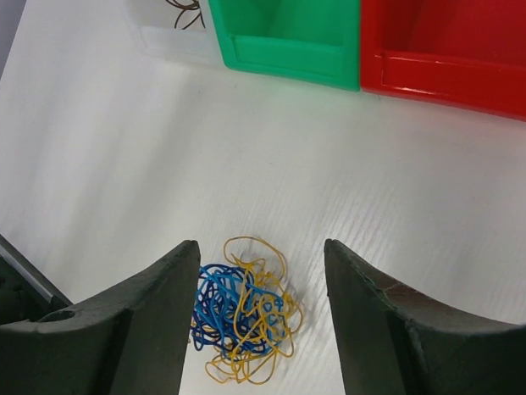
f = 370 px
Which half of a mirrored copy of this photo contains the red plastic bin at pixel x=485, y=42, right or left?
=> left
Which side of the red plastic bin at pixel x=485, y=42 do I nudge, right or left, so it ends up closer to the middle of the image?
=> right
